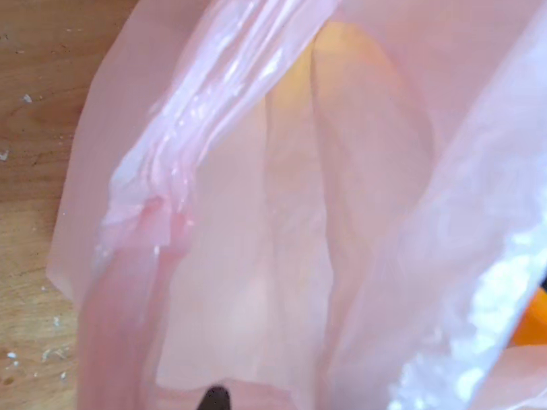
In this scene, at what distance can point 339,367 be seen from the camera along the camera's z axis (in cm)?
9.1

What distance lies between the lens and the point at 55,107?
0.227m

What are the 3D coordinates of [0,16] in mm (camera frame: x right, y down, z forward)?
(-135, -88, 221)

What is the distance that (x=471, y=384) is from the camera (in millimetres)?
83

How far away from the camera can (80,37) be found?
231 millimetres

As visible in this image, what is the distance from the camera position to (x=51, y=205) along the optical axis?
22.5 centimetres

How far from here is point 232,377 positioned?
0.241 metres

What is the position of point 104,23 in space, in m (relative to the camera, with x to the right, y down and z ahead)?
(-0.089, -0.090, 0.234)

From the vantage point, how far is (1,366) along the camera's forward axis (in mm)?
218

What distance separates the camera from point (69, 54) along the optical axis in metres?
0.229

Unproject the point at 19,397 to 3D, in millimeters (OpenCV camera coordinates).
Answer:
(-114, 80, 219)

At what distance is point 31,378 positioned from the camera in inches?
8.70
